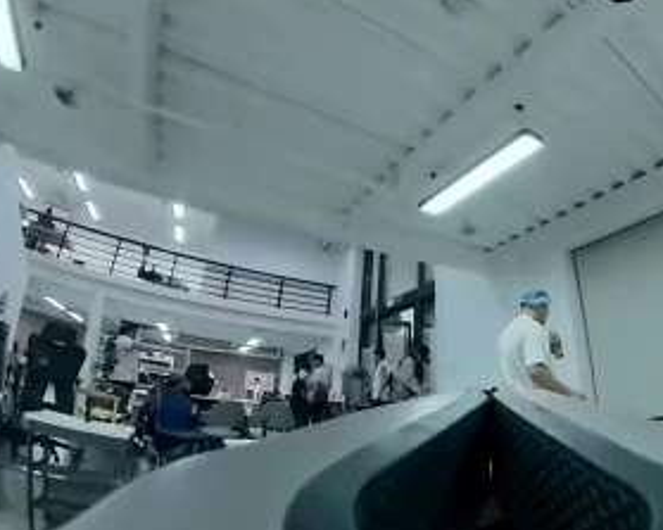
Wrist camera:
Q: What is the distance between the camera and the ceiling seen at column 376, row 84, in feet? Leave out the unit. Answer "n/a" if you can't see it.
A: 6.5
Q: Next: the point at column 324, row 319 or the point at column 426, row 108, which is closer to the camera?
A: point at column 426, row 108
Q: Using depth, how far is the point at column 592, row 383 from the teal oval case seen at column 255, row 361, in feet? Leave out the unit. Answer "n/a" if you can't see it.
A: n/a
